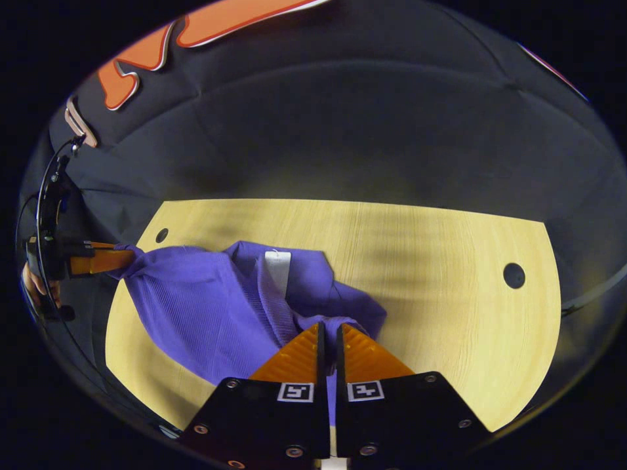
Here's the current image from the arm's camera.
Question: which is deeper pixel column 351, row 107 or pixel column 289, row 287
Tell me briefly.
Answer: The more distant is pixel column 289, row 287.

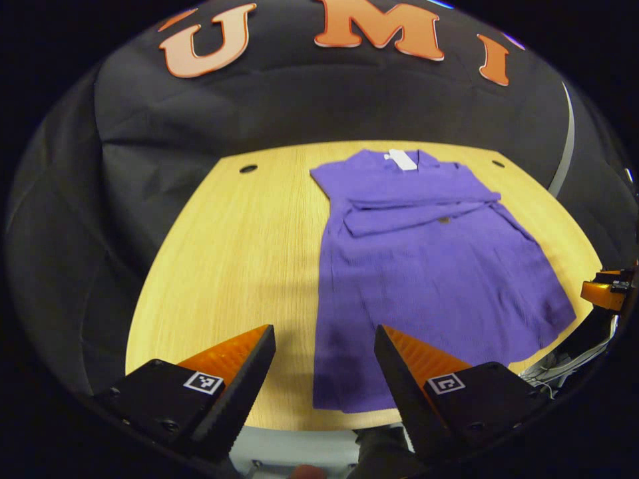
Question: which is deeper pixel column 442, row 229 or pixel column 346, row 180
Tell me briefly.
Answer: The more distant is pixel column 346, row 180.

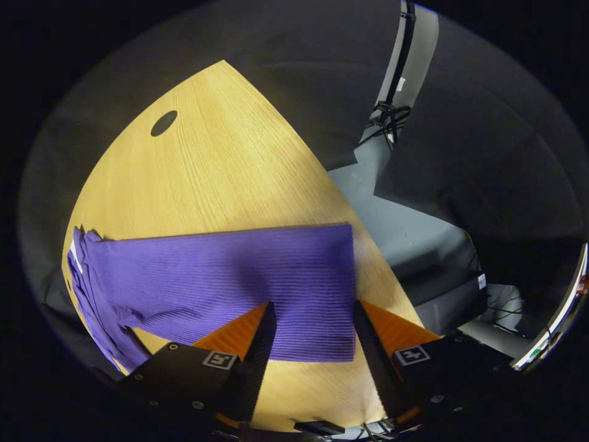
Question: which is deeper pixel column 301, row 277 or pixel column 247, row 164
Tell me briefly.
Answer: The more distant is pixel column 247, row 164.

